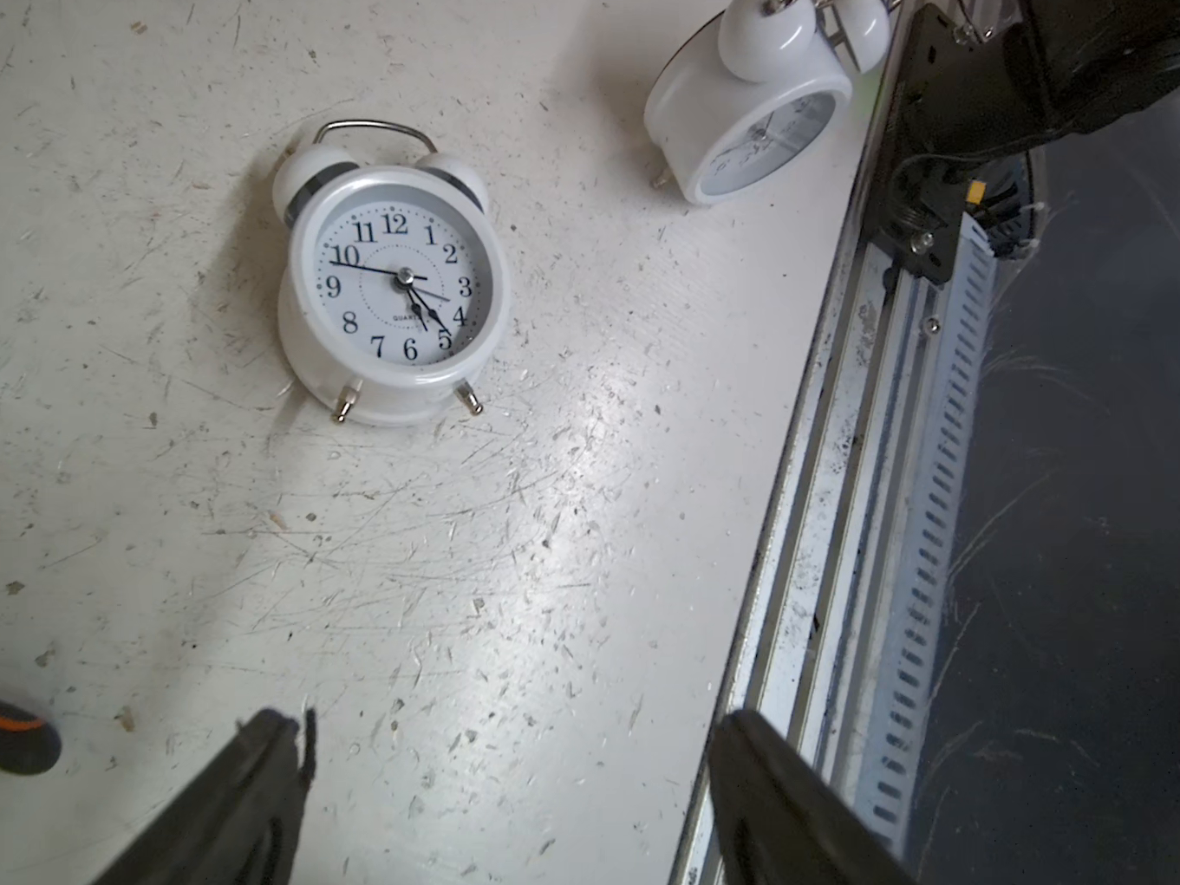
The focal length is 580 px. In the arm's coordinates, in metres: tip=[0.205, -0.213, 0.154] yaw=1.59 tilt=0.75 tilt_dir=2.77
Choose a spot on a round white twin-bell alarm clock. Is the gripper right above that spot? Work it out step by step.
Round white twin-bell alarm clock: pixel (752, 88)
Spot straight below the gripper: (386, 626)
Gap right in the image: about 0.130 m
Gap up in the image: about 0.202 m
Image right, in the arm's axes = (cos(yaw), sin(yaw)) = (cos(1.59), sin(1.59)) = (-0.019, 1.000)
Image up, in the arm's axes = (-sin(yaw), cos(yaw)) = (-1.000, -0.019)
Move = gap right * image right + gap up * image up = 0.130 * (-0.019, 1.000) + 0.202 * (-1.000, -0.019) = (-0.204, 0.126) m
Target = tip + move = (0.205, -0.213) + (-0.204, 0.126) = (0.001, -0.087) m
Length of the move = sqrt((-0.204)^2 + 0.126^2) = 0.240 m
Lined up (within 0.02 m)? 0.240 >= 0.02, so no
